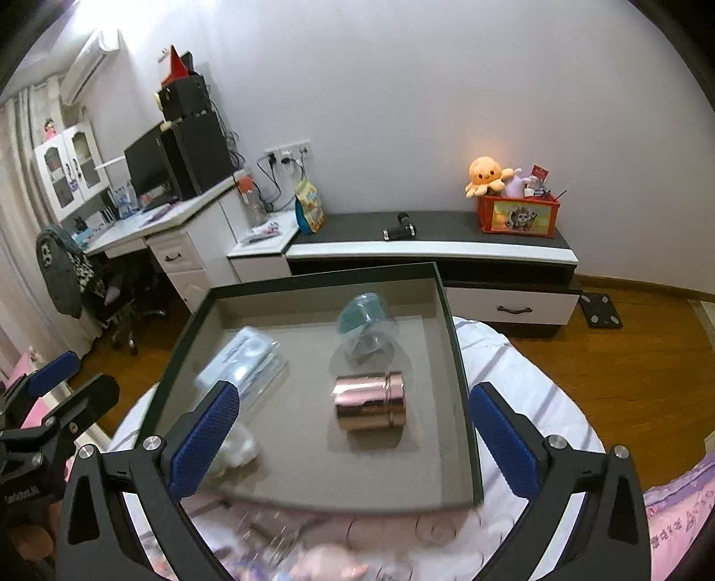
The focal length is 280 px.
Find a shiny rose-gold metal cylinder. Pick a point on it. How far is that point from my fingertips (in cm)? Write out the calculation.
Where the fingertips would meet: pixel (354, 382), depth ≈ 12.9 cm
Shiny rose-gold metal cylinder: pixel (370, 401), depth ≈ 18.9 cm
Forward = object depth - fingertip depth = 18.9 - 12.9 = 6.0 cm
Right of the fingertips ≈ 1.2 cm
Down from the fingertips ≈ 3.1 cm
Distance = √(forward² + right² + down²) = √(6.0² + 1.2² + 3.1²) = 6.9 cm
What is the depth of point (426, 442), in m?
0.20
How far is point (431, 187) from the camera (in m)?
1.10
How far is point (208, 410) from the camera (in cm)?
8.1
